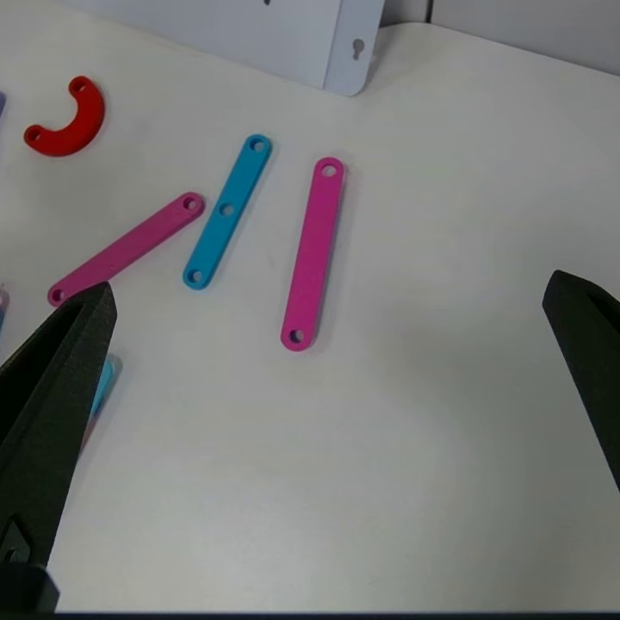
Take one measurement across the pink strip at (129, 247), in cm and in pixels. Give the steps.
True size ≈ 13.1 cm
Opposite edges: (51, 303), (201, 197)
Apparent size = √((201 - 51)² + (303 - 197)²) = 184 px
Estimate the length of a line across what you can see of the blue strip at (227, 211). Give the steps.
True size ≈ 11.9 cm
Opposite edges: (191, 288), (263, 136)
Apparent size = √((263 - 191)² + (288 - 136)²) = 168 px
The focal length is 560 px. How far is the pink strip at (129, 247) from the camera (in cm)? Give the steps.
Distance from the camera = focal length · true size / apparent size = 560 · 13.1 / 184 = 39.9 cm
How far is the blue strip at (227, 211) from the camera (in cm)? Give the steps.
Distance from the camera = focal length · true size / apparent size = 560 · 11.9 / 168 = 39.7 cm
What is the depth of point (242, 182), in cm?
38.9
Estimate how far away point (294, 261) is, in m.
0.379
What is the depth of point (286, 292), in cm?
37.5
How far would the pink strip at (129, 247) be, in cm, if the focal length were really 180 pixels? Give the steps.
Distance from the camera = focal length · true size / apparent size = 180 · 13.1 / 184 = 12.8 cm
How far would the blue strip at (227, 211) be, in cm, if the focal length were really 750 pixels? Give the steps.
Distance from the camera = focal length · true size / apparent size = 750 · 11.9 / 168 = 53.1 cm
